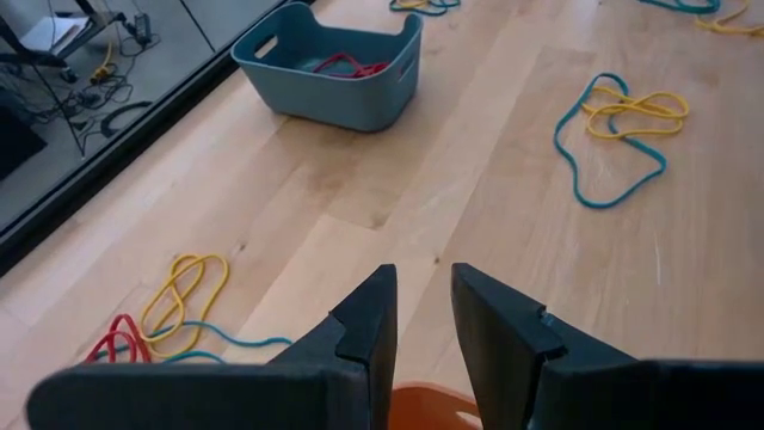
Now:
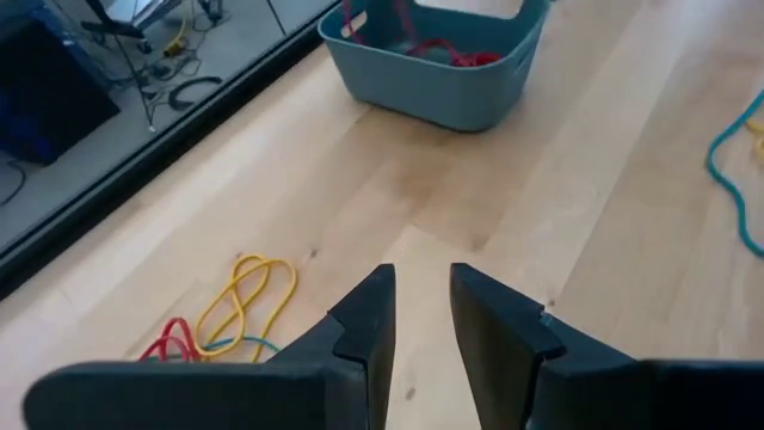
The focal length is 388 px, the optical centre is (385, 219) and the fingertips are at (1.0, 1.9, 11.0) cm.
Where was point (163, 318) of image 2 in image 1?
[110, 318]
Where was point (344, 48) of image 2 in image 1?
[257, 69]
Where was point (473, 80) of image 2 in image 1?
[362, 89]
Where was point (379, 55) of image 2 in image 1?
[286, 73]
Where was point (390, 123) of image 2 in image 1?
[305, 130]
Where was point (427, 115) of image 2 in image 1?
[336, 121]
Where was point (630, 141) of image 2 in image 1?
[499, 128]
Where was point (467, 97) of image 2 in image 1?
[361, 103]
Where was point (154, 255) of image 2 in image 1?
[96, 266]
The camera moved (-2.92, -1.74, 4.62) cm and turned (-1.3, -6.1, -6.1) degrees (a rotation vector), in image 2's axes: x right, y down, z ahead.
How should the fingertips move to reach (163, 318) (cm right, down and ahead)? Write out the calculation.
Match in image 1: (110, 318)
Lens distortion: small
Without the rotation = (110, 318) rotated by (1.3, 6.1, 6.1) degrees = (161, 277)
Disparity in y = 277 − 318 = -41 px
Pixels from centre = 277 − 219 = 58 px
Depth = (focal length × move down − pixels from centre × move ahead) ÷ disparity = (388 × (-1.74) − 58 × 4.62) ÷ (-41) = (-675.12 − 267.96) ÷ (-41) = -943.08 ÷ (-41) = 23.0 cm
Right of the camera = (x − centre x) × depth ÷ focal length = (163 − 385) × 23.0 ÷ 388 = -13.2 cm
Down from the camera = (y − centre y) × depth ÷ focal length = (318 − 219) × 23.0 ÷ 388 = 5.9 cm
Offset = (right, down, depth) − fingertips = (-13.2, 5.9, 23.0) − (1.0, 1.9, 11.0) = (-14.2, 4.0, 12.0) cm
Is that point where the fingertips would close? no
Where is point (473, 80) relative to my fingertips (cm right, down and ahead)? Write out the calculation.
Match in image 1: (362, 89)
Lens distortion: small
Without the rotation = (362, 89) rotated by (1.3, 6.1, 6.1) degrees = (418, 79)
Disparity in x = 418 − 473 = -55 px
Pixels from centre = 418 − 385 = 33 px
Depth = (focal length × move right − pixels from centre × move ahead) ÷ disparity = (388 × (-2.92) − 33 × 4.62) ÷ (-55) = (-1132.96 − 152.46) ÷ (-55) = -1285.42 ÷ (-55) = 23.4 cm
Right of the camera = (x − centre x) × depth ÷ focal length = (473 − 385) × 23.4 ÷ 388 = 5.3 cm
Down from the camera = (y − centre y) × depth ÷ focal length = (80 − 219) × 23.4 ÷ 388 = -8.4 cm
Offset = (right, down, depth) − fingertips = (5.3, -8.4, 23.4) − (1.0, 1.9, 11.0) = (4.3, -10.3, 12.4) cm
Is that point where the fingertips would close? no
